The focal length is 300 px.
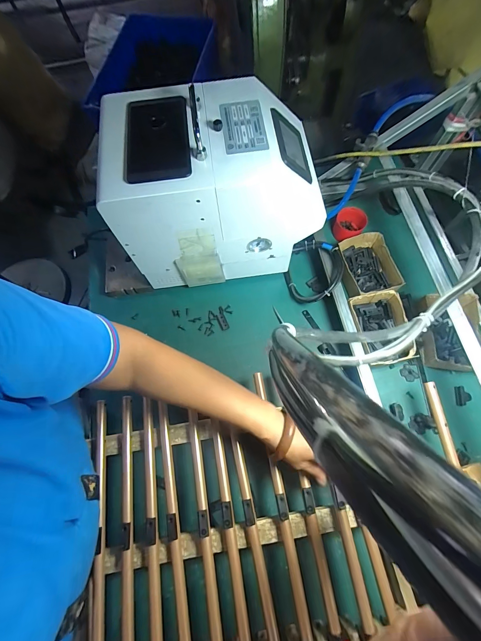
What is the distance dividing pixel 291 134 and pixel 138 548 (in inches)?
27.69

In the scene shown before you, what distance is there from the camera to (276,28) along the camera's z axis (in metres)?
0.689

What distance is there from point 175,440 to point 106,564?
0.199 meters

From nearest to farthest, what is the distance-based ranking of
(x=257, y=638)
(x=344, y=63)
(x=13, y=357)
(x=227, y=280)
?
(x=13, y=357)
(x=257, y=638)
(x=227, y=280)
(x=344, y=63)

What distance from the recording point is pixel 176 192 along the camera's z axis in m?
0.410

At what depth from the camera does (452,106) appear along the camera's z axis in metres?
0.560

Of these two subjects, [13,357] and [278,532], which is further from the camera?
[278,532]

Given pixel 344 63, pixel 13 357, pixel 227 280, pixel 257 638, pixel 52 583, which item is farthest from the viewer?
pixel 344 63

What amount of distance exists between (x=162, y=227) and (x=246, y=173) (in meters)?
0.155

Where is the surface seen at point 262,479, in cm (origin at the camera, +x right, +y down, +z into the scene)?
(4.0, 29.3, 55.1)

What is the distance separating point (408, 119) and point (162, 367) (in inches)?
24.95

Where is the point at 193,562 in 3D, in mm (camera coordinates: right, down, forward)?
(-79, 404, 498)

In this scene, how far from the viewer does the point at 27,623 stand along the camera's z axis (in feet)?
0.785

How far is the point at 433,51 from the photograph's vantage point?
92.7cm

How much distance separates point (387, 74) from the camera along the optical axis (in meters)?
1.367

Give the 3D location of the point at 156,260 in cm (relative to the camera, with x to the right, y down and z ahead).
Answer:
(-15.7, -11.2, 56.1)

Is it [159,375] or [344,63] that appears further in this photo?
[344,63]

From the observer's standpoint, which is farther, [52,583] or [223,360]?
[223,360]

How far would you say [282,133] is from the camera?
472 mm

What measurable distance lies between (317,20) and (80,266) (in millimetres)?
1590

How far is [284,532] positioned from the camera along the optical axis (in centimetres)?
46.2

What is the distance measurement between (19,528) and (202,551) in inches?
12.41

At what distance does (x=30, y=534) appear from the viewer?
25.1 centimetres
